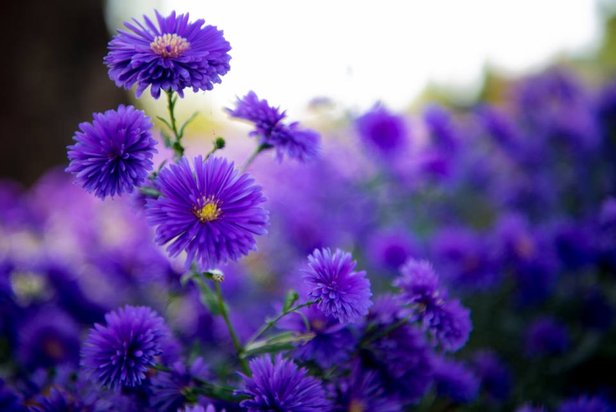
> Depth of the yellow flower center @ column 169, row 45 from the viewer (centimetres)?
Roughly 14.9 cm.
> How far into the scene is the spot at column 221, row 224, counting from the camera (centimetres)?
Around 14.7 cm.
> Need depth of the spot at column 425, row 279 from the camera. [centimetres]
16.9 cm, roughly.
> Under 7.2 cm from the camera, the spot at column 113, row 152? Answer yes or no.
no
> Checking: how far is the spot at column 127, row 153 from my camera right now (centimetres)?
The spot at column 127, row 153 sits about 14.5 cm away.
